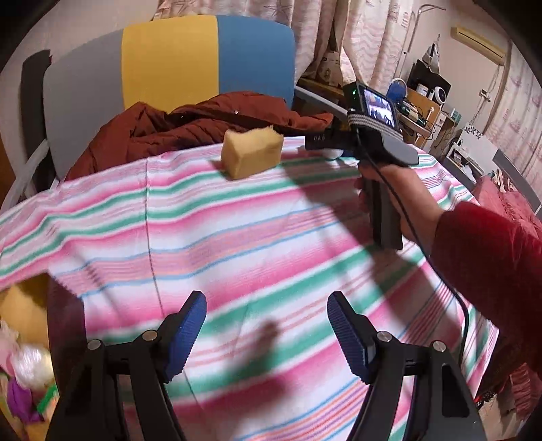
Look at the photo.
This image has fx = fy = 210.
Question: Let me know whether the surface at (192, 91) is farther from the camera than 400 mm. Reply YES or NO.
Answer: YES.

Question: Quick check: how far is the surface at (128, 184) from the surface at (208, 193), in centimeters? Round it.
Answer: 12 cm.

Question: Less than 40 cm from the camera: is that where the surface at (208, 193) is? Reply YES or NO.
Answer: YES.

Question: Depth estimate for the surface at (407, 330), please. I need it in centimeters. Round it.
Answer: 16 cm.

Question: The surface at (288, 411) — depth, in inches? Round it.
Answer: 4 in.

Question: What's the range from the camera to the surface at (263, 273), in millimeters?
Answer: 186 mm.

